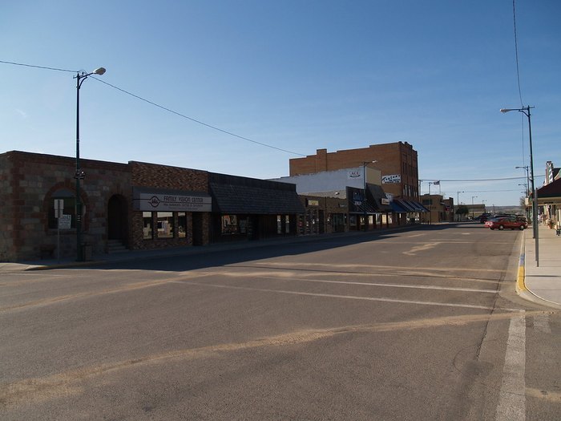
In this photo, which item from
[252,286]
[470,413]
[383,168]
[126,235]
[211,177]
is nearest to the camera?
[470,413]

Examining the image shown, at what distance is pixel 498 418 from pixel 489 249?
855 inches

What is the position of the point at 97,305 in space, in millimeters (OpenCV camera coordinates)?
(-4004, 2068, 9305)

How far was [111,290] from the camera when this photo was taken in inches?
447

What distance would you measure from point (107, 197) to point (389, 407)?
2324 centimetres

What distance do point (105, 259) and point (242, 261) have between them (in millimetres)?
7245

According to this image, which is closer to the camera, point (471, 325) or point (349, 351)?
point (349, 351)

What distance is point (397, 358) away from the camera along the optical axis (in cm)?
557

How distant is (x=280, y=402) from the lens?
4277 millimetres

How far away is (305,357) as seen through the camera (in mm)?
5633

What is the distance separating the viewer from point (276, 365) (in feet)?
17.5

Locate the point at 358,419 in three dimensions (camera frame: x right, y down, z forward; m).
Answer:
(0.71, 1.91, 3.89)

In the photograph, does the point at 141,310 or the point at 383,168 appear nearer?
the point at 141,310

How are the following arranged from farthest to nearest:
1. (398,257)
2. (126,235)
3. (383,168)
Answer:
(383,168)
(126,235)
(398,257)

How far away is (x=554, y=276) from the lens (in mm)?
12273

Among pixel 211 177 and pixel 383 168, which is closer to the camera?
pixel 211 177

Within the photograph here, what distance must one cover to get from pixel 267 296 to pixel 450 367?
5497 millimetres

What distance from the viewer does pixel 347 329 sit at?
23.2 ft

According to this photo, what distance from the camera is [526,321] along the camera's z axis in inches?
299

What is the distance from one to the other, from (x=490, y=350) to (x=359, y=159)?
75.2 meters

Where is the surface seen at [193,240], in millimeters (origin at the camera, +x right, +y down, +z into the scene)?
(-6283, 2143, 30750)

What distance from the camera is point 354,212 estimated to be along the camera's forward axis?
2181 inches

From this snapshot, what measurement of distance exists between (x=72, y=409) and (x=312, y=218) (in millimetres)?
43525
